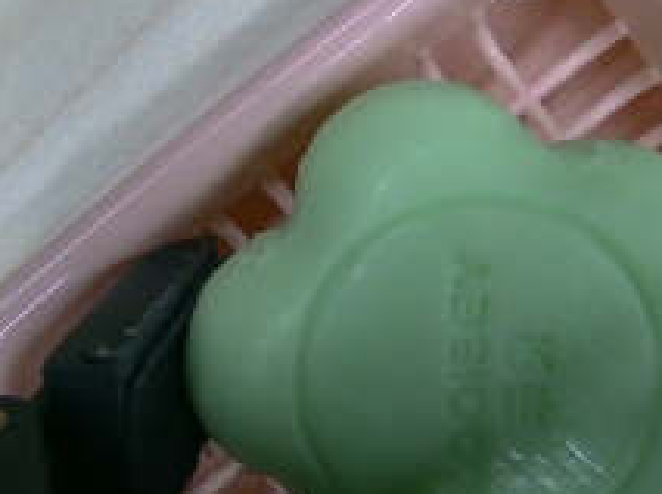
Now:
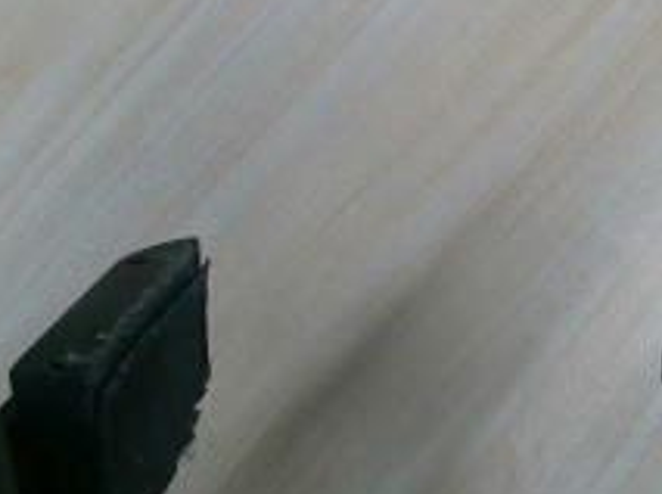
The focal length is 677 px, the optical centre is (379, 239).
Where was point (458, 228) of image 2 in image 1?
out of view
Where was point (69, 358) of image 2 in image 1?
on the gripper
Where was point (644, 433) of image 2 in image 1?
out of view
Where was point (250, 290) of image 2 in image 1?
out of view
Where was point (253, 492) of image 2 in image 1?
out of view
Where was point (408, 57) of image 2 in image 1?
out of view
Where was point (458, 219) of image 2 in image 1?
out of view
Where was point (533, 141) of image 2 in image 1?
out of view
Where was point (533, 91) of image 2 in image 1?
out of view
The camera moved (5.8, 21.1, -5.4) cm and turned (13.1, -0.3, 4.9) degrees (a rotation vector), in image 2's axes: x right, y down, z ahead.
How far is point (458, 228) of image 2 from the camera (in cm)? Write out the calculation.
Same point in image 1: out of view, so can't triangulate
Depth ≈ 15.3 cm
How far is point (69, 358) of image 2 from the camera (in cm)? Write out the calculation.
Same point in image 1: it moves with the camera, so can't triangulate
Depth ≈ 6.6 cm
